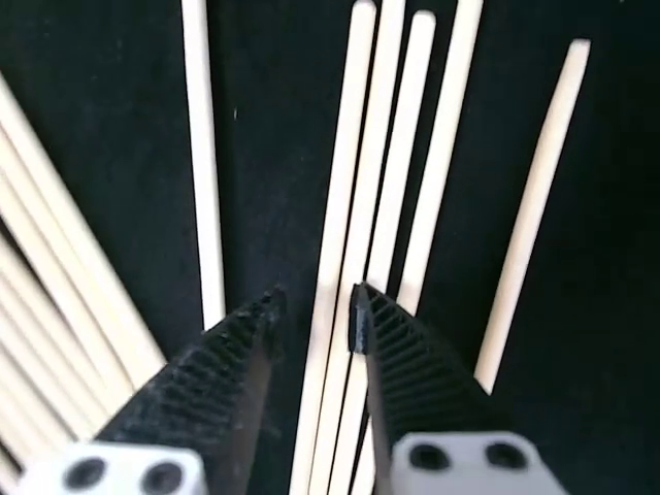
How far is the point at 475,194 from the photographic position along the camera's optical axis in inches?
4.92

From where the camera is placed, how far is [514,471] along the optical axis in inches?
2.86

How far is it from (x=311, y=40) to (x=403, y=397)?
8.7 cm

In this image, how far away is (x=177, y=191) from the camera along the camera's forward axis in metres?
0.127

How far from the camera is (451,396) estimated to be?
90 mm

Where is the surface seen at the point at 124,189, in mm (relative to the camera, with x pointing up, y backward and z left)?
(14, -127, 54)

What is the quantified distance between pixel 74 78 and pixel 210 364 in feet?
0.271

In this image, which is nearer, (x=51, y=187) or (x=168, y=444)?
(x=168, y=444)

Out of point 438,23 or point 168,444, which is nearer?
point 168,444

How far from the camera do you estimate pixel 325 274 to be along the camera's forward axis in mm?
129

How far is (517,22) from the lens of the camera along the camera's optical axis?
11.6 cm

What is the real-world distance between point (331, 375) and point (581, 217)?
81mm

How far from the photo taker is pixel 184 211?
12.8 centimetres

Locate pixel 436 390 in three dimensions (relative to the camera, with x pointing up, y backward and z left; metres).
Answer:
(-0.029, -0.091, -0.022)

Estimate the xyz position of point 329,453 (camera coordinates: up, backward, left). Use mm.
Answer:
(-64, -141, -2)

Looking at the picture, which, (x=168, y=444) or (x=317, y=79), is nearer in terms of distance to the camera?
(x=168, y=444)

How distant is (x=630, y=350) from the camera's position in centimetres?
13.2

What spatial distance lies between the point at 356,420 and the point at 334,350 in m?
0.023

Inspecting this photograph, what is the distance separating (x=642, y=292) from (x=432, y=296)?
0.057 meters

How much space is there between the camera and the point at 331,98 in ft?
0.397

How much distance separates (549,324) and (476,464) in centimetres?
7.1
